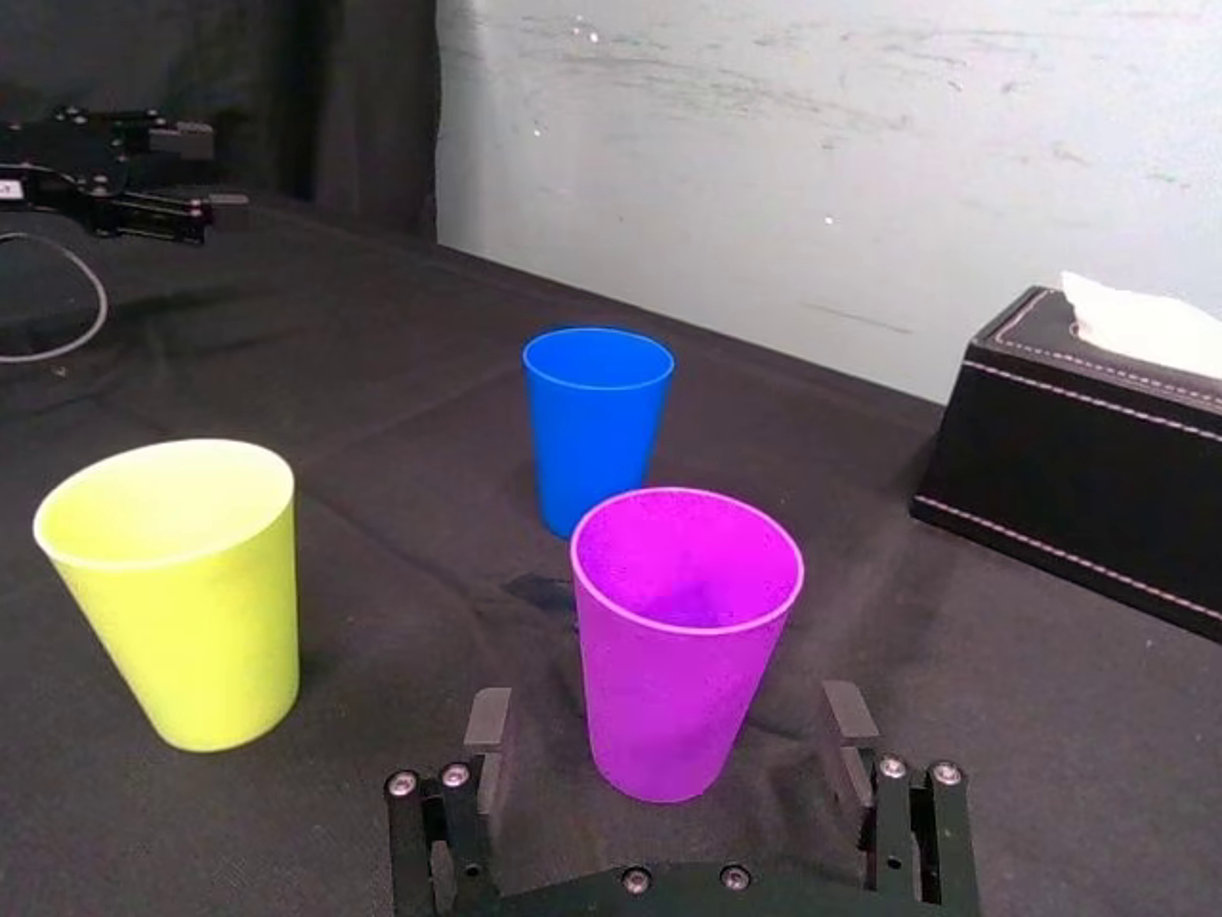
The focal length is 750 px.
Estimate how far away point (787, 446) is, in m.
0.432
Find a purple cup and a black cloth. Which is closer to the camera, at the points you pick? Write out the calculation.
Purple cup: pixel (686, 640), depth ~ 17.9 cm
Black cloth: pixel (365, 365), depth ~ 47.9 cm
Comparison: 17.9 < 47.9
Answer: purple cup
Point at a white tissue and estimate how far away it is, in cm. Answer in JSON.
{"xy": [1150, 325], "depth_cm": 33.0}
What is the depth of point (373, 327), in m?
0.533
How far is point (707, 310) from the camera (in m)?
0.874
